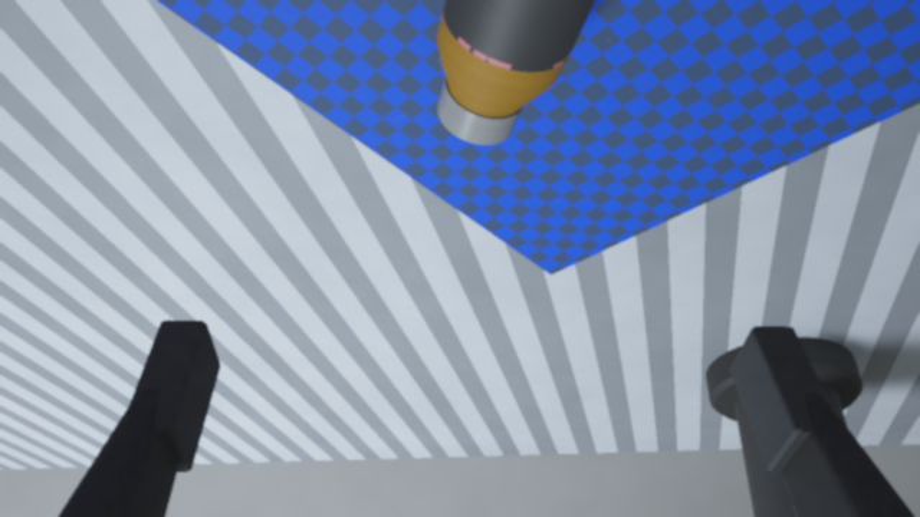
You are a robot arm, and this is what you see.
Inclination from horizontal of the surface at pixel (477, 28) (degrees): 33°
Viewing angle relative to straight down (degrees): 54°
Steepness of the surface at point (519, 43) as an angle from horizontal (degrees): 2°
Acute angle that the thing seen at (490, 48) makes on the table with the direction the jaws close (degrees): 78°
